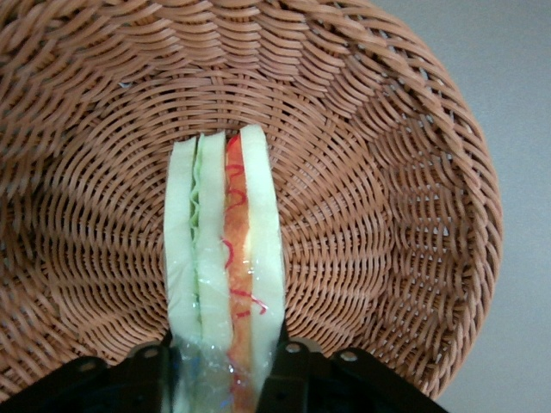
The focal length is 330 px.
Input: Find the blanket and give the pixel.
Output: not found
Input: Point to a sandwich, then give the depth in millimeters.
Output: (224, 258), 133 millimetres
